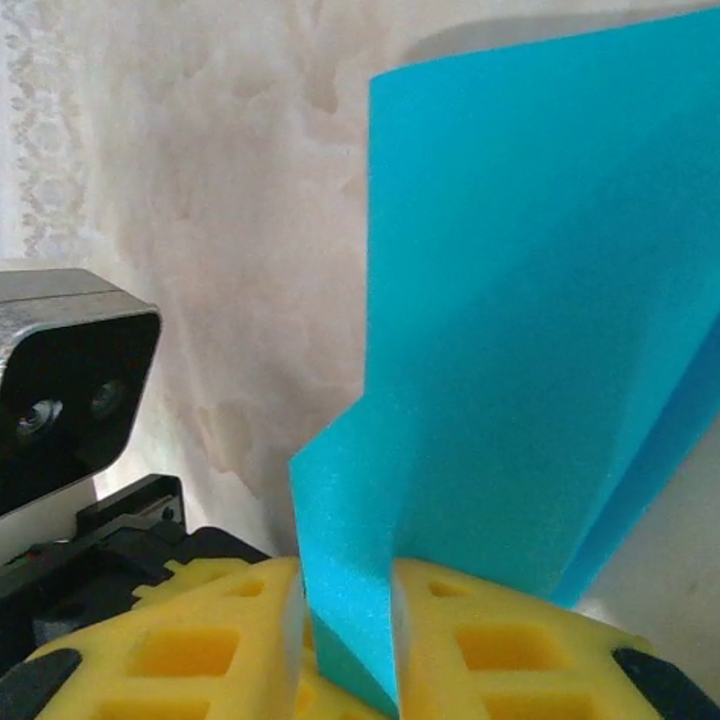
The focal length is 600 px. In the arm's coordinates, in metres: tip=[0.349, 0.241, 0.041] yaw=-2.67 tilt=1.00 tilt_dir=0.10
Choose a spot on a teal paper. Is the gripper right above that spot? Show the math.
Teal paper: pixel (582, 195)
Going straight down, the gripper lands at: (422, 561)
Error right in the image: about 0.022 m
Error up in the image: about 0.059 m
Image right, in the arm's axes = (cos(yaw), sin(yaw)) = (cos(-2.67), sin(-2.67)) = (-0.891, -0.454)
Image up, in the arm's axes = (-sin(yaw), cos(yaw)) = (0.454, -0.891)
Move = error right * image right + error up * image up = 0.022 * (-0.891, -0.454) + 0.059 * (0.454, -0.891) = (0.007, -0.063) m
New position = tip + move = (0.349, 0.241) + (0.007, -0.063) = (0.356, 0.178) m
Length of the move = sqrt(0.007^2 + (-0.063)^2) = 0.063 m
Lined up (within 0.02 m)? 0.063 >= 0.02, so no
